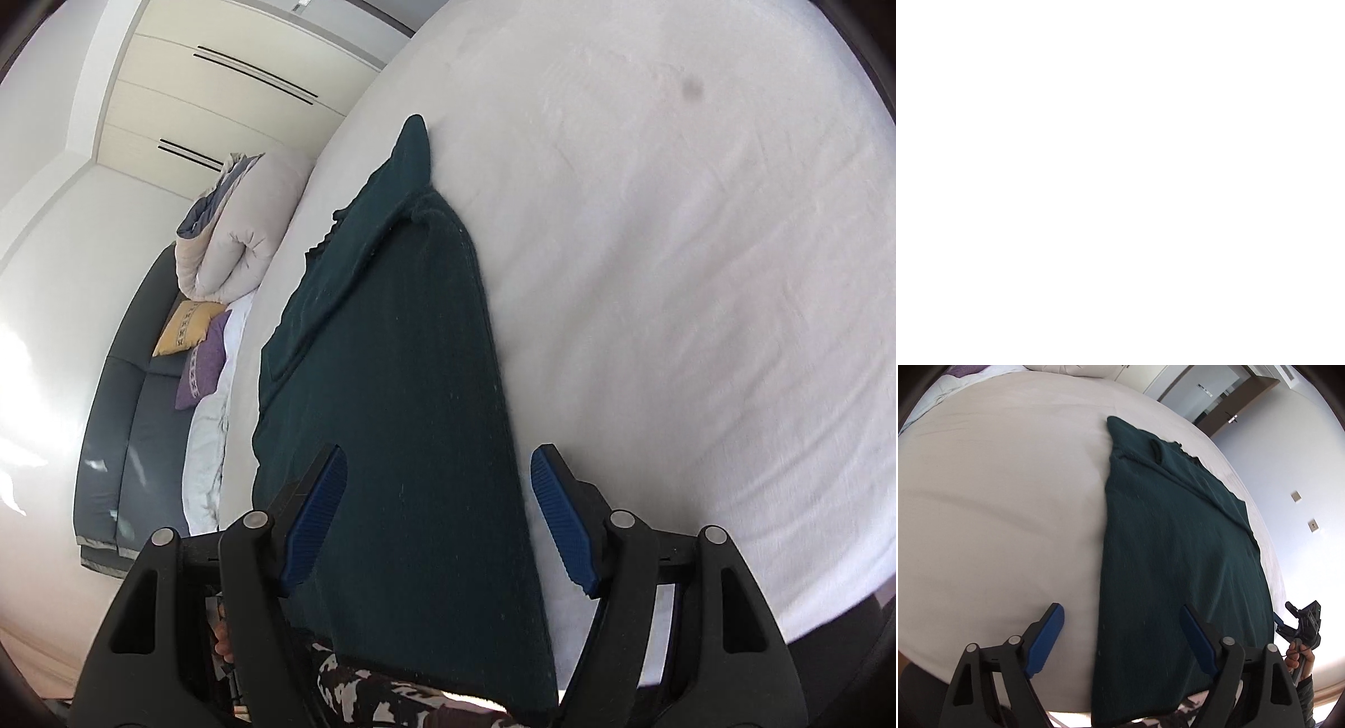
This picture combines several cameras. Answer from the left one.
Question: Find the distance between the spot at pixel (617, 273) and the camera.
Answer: 0.124 m or so.

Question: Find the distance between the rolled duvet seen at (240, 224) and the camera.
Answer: 1.269 m or so.

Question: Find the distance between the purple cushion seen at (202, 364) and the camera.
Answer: 1.480 m or so.

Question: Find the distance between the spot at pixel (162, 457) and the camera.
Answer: 1.496 m or so.

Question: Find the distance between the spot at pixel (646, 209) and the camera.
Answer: 0.116 m or so.

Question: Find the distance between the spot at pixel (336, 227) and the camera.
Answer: 0.519 m or so.

